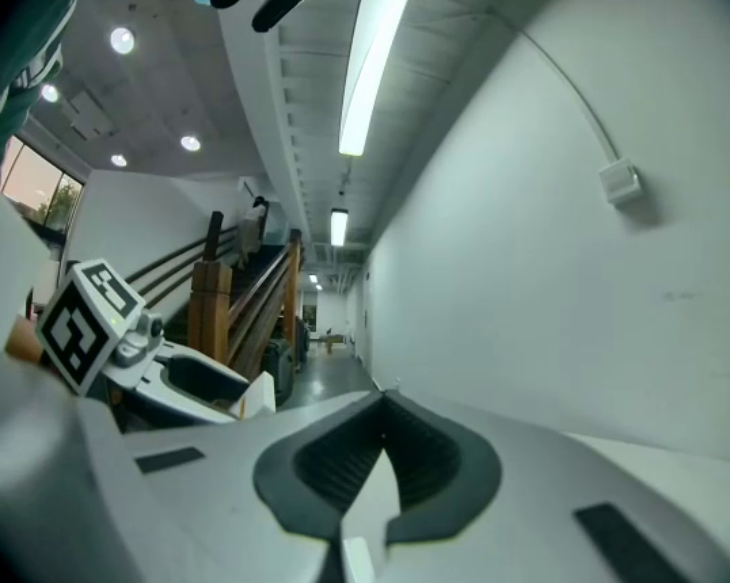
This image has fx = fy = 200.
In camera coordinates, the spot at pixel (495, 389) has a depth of 66 cm.
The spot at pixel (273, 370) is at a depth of 215 cm.
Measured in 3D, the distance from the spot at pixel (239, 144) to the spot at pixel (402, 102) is 240 cm.
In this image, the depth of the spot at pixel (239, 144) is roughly 229 cm.
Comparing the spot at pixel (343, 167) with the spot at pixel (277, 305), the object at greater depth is the spot at pixel (277, 305).
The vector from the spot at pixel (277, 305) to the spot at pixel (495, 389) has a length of 239 cm.
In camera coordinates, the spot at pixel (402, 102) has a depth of 118 cm.
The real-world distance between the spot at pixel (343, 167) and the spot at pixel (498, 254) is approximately 193 cm.
